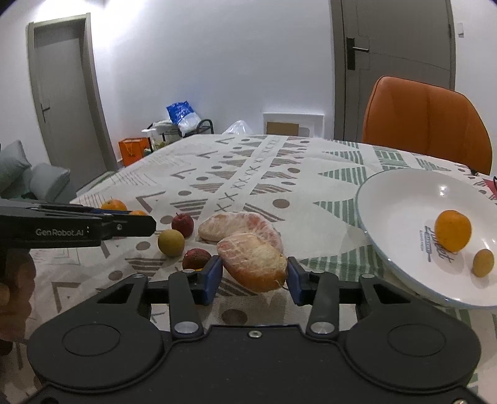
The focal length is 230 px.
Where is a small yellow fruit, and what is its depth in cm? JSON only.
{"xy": [171, 240], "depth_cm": 20.3}
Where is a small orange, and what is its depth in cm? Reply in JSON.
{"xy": [112, 204], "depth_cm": 24.5}
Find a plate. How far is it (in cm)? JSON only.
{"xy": [399, 205], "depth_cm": 22.6}
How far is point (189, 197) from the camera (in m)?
0.29
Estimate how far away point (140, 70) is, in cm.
181.7
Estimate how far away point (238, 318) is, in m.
0.15
